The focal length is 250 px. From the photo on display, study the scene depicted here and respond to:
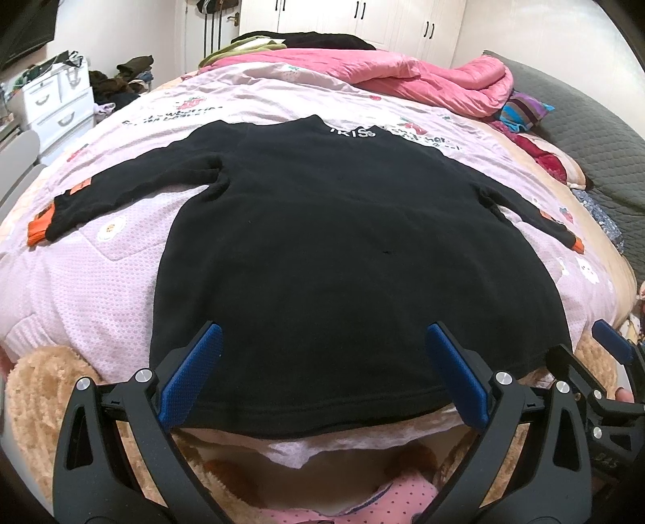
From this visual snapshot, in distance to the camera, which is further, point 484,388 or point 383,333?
point 383,333

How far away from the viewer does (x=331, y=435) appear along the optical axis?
0.471 ft

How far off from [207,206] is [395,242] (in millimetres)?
176

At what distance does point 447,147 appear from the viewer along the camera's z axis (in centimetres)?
47.9

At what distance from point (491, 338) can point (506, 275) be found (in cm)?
8.5

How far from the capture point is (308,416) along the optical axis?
0.132m

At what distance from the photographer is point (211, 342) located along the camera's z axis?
99mm

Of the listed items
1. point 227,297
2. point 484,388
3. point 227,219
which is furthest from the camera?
point 227,219

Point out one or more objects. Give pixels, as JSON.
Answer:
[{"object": "pink printed quilt", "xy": [81, 290]}]

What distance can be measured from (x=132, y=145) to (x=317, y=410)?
48.0cm

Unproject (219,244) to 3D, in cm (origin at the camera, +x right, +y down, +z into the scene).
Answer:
(-8.1, -0.9, 18.2)

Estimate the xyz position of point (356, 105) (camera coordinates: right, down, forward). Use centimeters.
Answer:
(9.6, -41.8, 59.1)

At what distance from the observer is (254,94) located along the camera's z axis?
1.647 ft

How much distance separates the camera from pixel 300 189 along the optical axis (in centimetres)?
27.0

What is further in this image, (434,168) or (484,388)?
(434,168)

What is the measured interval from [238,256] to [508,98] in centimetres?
177.6

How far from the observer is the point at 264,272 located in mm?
179

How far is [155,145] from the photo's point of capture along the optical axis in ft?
1.035
